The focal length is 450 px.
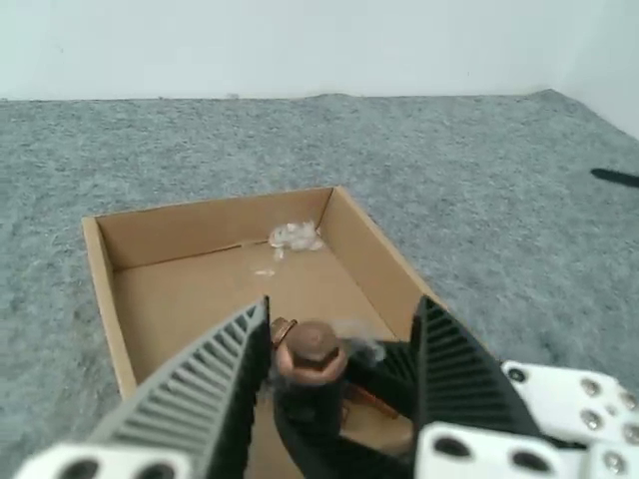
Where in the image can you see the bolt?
[310, 351]

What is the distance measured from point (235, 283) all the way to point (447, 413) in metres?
0.256

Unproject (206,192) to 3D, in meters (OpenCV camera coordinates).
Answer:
(-0.093, -0.039, 0.404)

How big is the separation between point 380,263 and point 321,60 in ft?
1.284

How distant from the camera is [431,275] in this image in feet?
1.232

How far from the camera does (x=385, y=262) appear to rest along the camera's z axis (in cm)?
31.1

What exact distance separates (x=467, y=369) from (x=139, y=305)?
9.88 inches

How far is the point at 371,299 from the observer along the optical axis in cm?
33.2

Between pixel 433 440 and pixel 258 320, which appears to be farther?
pixel 258 320

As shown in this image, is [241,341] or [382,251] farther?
[382,251]

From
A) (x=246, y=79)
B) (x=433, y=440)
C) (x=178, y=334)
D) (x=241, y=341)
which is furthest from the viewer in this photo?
(x=246, y=79)

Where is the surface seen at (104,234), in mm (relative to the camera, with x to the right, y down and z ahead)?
(-131, -2, 288)

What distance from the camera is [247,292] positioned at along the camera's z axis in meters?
0.318

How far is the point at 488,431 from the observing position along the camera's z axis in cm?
7.6

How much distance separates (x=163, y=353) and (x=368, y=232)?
0.158 meters

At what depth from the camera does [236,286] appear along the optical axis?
32.2cm

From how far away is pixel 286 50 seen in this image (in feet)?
1.918

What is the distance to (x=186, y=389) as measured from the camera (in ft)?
0.297
